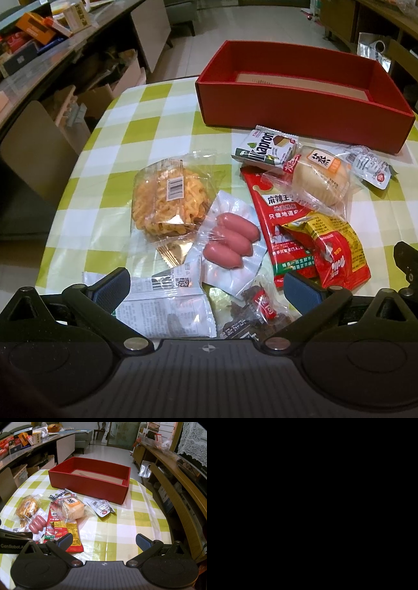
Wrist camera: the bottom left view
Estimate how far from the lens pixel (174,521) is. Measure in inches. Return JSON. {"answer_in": 19.7}
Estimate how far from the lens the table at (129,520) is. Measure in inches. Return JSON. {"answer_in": 11.0}
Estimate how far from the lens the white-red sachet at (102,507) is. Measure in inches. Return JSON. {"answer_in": 10.9}
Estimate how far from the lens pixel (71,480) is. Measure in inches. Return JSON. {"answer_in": 11.5}
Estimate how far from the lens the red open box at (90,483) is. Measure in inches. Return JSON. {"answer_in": 11.2}
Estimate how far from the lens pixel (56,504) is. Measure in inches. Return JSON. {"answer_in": 9.4}
